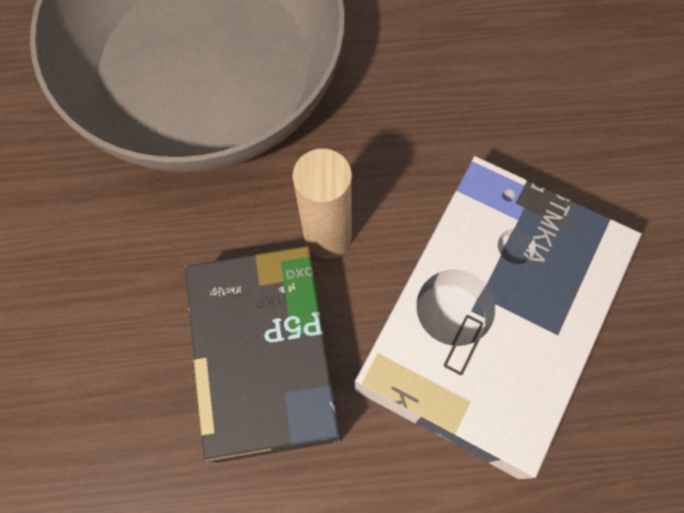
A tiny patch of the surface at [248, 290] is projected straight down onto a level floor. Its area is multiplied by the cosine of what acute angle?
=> 0°
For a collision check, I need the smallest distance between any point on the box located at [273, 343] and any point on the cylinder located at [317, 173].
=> 0.6 centimeters
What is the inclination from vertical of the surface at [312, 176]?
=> 90°
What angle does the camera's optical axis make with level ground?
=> 72°
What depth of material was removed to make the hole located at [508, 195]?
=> 0.6 centimeters
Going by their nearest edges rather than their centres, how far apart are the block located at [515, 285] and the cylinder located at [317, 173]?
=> 3.5 centimeters
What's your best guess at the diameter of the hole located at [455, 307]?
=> 3.3 centimeters
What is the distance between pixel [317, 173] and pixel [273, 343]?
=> 7.3 centimeters
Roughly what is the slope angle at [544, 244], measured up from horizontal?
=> 0°
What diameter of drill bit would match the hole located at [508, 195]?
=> 0.6 centimeters
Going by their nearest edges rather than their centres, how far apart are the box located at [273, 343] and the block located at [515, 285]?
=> 1.0 centimeters
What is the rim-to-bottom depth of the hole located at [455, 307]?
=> 2.5 centimeters
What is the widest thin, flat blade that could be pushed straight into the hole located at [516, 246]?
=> 1.6 centimeters
